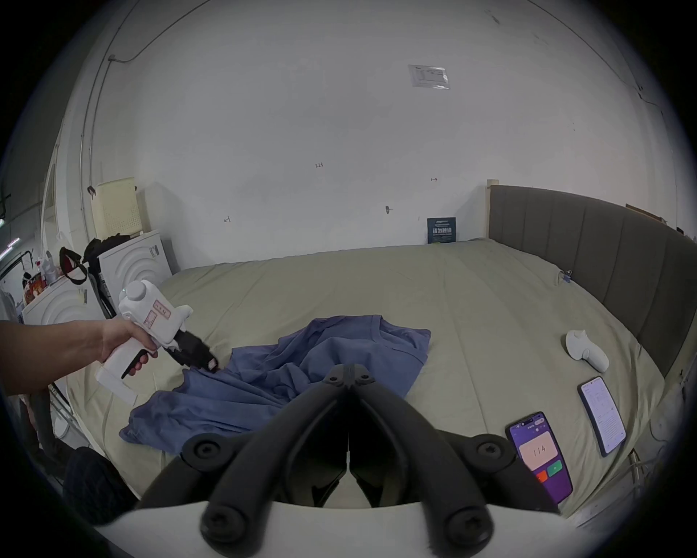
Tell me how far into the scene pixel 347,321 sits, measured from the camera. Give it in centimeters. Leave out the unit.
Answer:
43.8
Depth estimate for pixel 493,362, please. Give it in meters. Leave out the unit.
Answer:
0.299
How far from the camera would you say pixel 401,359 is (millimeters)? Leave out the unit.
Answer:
305
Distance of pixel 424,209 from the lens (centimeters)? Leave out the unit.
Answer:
105.3
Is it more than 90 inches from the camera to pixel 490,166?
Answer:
no
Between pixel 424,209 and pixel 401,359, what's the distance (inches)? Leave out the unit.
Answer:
38.0
